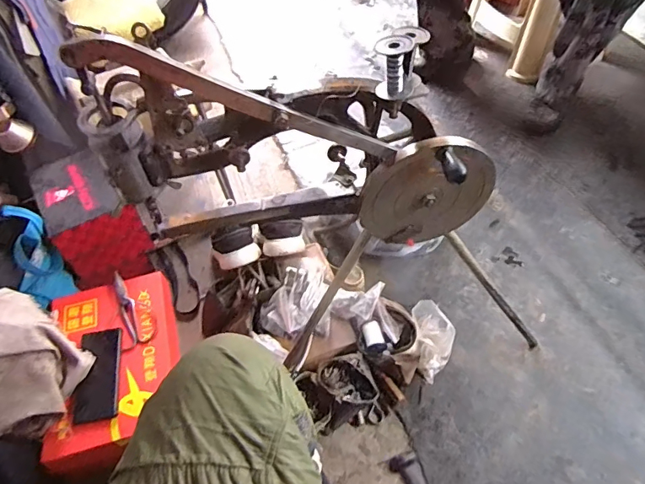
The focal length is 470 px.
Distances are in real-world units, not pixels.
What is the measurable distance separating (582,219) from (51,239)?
3.588 ft

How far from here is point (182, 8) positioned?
139.5 cm

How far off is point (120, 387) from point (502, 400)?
649 millimetres

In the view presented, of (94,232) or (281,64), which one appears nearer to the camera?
(94,232)

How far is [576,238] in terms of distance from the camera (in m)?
1.073

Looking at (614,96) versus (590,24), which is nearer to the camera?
(590,24)

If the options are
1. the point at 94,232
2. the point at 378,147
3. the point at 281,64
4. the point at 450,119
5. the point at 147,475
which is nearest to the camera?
the point at 147,475

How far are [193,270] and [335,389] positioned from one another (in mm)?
402

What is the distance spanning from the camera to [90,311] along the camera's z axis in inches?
32.36

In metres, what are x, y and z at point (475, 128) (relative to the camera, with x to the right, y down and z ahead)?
(0.397, -0.298, 1.269)

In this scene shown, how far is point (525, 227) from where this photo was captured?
1.089m

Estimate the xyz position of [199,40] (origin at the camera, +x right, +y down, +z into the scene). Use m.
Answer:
(-0.385, -0.628, 1.443)

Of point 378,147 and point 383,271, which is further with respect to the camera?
point 383,271

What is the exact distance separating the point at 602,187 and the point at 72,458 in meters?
1.207

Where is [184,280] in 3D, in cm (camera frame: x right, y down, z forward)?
(-29.0, 8.0, 97.1)

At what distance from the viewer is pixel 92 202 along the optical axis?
833mm

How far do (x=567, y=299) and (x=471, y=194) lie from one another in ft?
1.653

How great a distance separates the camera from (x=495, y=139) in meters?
1.229

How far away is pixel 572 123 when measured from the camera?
4.206 ft

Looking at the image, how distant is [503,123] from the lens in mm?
1292

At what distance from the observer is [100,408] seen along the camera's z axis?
0.721 meters

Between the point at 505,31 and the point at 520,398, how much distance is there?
1.079 meters

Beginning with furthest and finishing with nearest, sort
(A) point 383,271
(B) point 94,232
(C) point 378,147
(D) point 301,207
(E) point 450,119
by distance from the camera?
(E) point 450,119 → (A) point 383,271 → (B) point 94,232 → (D) point 301,207 → (C) point 378,147
